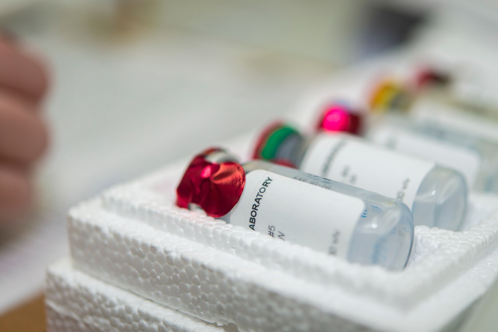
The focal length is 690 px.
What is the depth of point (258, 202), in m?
0.147
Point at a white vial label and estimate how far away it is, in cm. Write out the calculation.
Pixel: (298, 212)
Edge pixels: (241, 196), (354, 227)
Apparent span = sqrt((354 - 241)^2 + (227 - 196)^2) = 117 px
True span: about 2.4 cm
Distance = focal length * true span / apparent span = 690 * 2.4 / 117 = 14.2 cm
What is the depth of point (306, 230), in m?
0.142
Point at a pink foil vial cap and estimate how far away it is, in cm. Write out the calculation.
Pixel: (339, 119)
Edge pixels: (321, 116), (361, 123)
Apparent span = sqrt((361 - 321)^2 + (123 - 116)^2) = 41 px
True span: about 1.3 cm
Distance = focal length * true span / apparent span = 690 * 1.3 / 41 = 21.9 cm
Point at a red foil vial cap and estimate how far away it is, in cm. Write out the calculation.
Pixel: (211, 184)
Edge pixels: (176, 190), (245, 179)
Apparent span = sqrt((245 - 176)^2 + (190 - 179)^2) = 70 px
True span: about 1.5 cm
Distance = focal length * true span / apparent span = 690 * 1.5 / 70 = 14.8 cm
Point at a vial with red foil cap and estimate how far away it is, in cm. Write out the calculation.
Pixel: (300, 208)
Edge pixels: (184, 175), (412, 242)
Apparent span = sqrt((412 - 184)^2 + (242 - 175)^2) = 238 px
True span: about 5.0 cm
Distance = focal length * true span / apparent span = 690 * 5.0 / 238 = 14.5 cm
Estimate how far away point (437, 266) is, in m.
0.138
